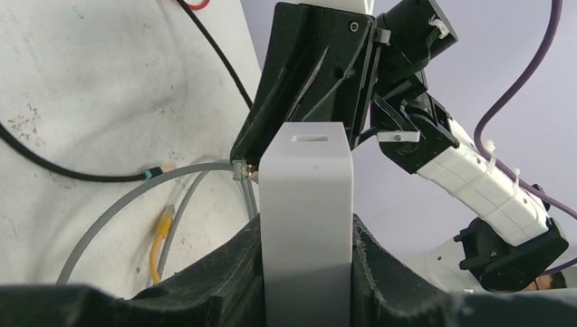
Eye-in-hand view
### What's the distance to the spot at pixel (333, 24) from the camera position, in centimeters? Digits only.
26.6

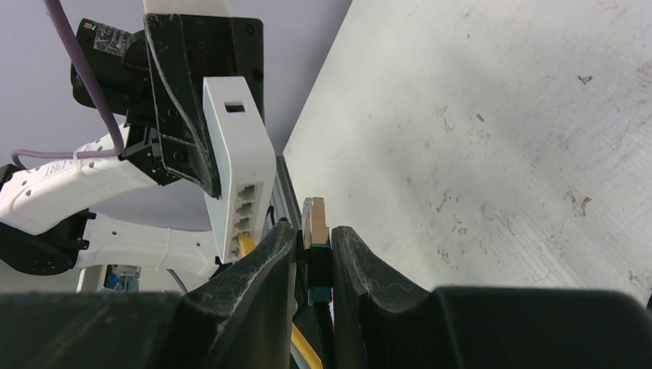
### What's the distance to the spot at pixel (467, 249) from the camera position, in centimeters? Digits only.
33.7

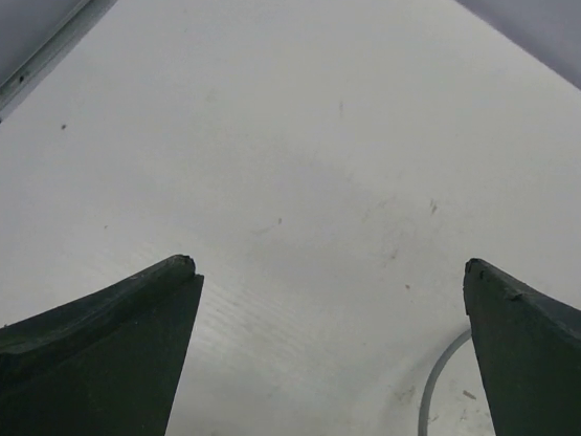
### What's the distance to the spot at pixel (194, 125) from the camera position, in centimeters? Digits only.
35.9

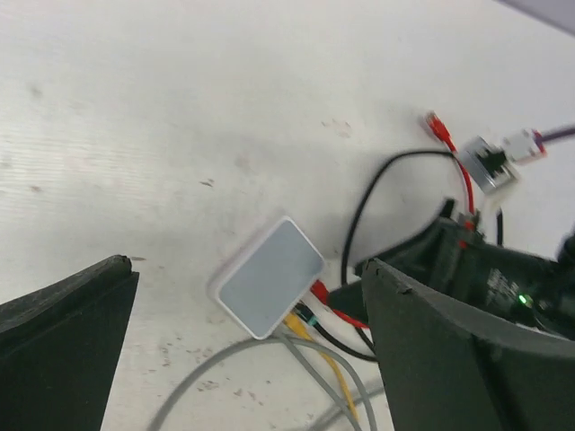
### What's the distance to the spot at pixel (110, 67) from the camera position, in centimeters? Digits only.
31.2

